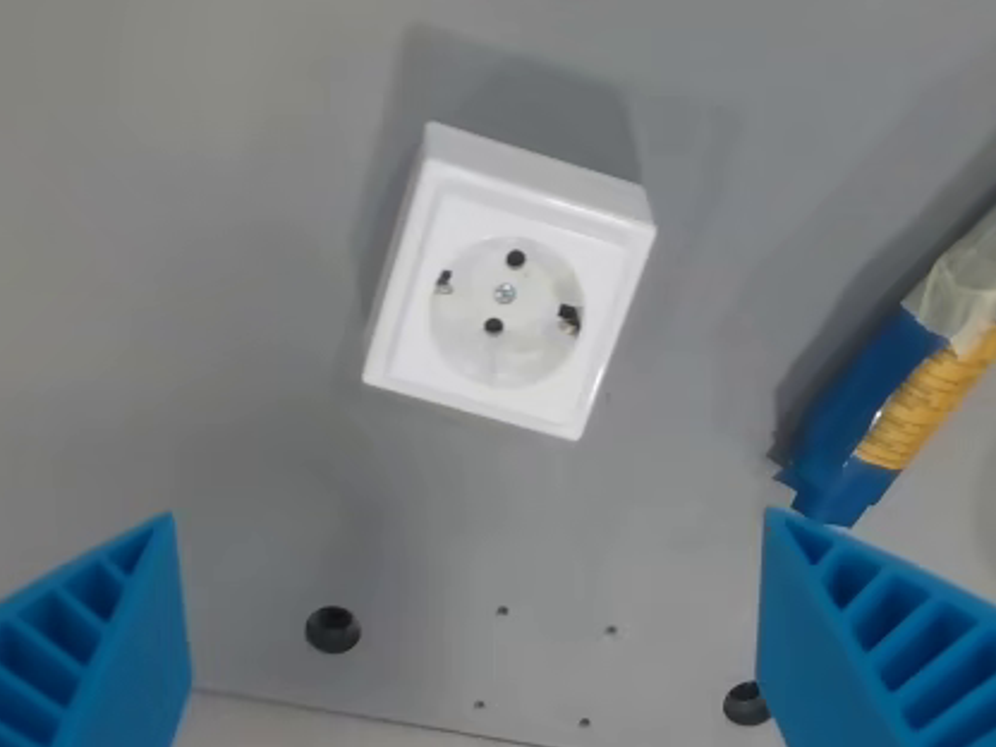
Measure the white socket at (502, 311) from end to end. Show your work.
True span ~ 7.1 cm
Edge pixels: (473, 413), (547, 158)
Span in pixels = sqrt((547 - 473)**2 + (413 - 158)**2) = 266 px
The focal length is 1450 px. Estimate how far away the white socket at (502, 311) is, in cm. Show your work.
Distance from the camera = focal length * true span / span in pixels = 1450 * 7.1 / 266 = 38.7 cm
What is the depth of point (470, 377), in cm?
38.0
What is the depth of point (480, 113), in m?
0.40
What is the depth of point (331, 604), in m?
0.46
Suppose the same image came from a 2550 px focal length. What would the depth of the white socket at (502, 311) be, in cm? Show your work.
Distance from the camera = focal length * true span / span in pixels = 2550 * 7.1 / 266 = 68.1 cm
